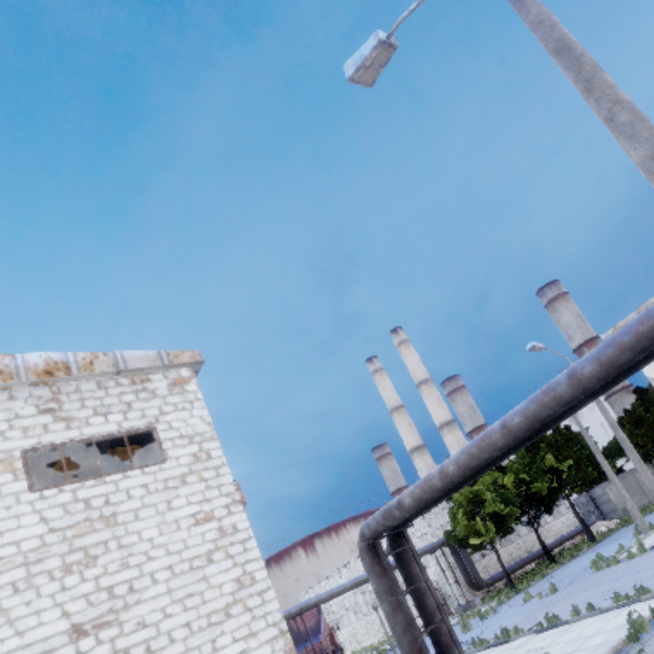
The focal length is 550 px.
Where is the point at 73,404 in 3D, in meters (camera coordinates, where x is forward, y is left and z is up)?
(13.83, 5.93, -1.95)

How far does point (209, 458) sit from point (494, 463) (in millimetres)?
7169

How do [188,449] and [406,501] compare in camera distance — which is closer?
[406,501]

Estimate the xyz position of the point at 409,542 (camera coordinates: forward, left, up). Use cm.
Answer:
(1495, -238, -615)

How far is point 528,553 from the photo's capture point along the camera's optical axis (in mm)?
44923

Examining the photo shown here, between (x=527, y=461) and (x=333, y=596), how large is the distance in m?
17.9

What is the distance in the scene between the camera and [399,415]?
241 feet

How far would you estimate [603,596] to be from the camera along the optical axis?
60.4ft

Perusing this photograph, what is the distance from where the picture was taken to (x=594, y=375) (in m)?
8.84

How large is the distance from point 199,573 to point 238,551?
105cm

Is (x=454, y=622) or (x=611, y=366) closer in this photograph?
(x=611, y=366)

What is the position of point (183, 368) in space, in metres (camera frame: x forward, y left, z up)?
(15.70, 3.83, -1.24)

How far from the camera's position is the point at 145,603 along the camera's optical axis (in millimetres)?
11745

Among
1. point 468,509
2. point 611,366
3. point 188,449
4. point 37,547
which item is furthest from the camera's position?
point 468,509

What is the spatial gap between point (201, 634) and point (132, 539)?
256cm

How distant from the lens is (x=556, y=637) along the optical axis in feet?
52.0

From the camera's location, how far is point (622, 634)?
41.4 feet

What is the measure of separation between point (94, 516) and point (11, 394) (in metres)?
3.46

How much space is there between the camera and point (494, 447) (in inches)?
422

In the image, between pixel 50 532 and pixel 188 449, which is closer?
pixel 50 532

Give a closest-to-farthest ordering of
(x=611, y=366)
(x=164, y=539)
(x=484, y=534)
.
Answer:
1. (x=611, y=366)
2. (x=164, y=539)
3. (x=484, y=534)

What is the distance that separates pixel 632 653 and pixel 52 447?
13641 mm

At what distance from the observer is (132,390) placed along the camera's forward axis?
14.7m
